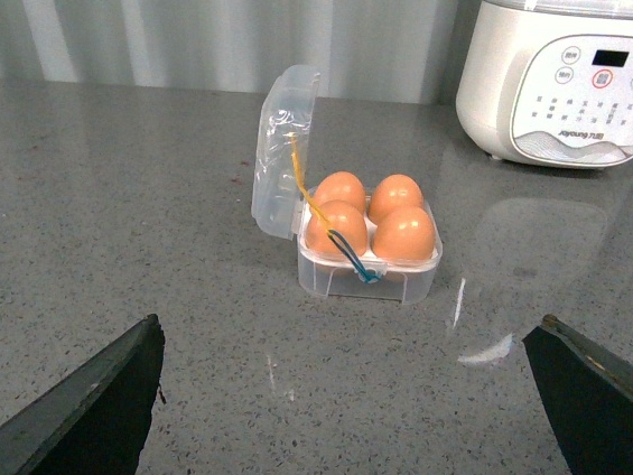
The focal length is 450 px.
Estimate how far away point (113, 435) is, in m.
0.078
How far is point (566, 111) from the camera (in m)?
0.468
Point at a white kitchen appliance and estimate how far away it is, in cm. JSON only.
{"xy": [560, 90], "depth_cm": 45.8}
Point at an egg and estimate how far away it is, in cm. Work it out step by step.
Position in the image: (397, 192)
Opposite edges: (369, 206), (417, 186)
Apparent span = sqrt((417 - 369)^2 + (206 - 186)^2) = 52 px
True span: about 3.9 cm
Depth = focal length * true span / apparent span = 450 * 3.9 / 52 = 33.8 cm
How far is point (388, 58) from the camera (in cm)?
71.1
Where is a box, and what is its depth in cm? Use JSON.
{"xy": [279, 208], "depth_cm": 29.5}
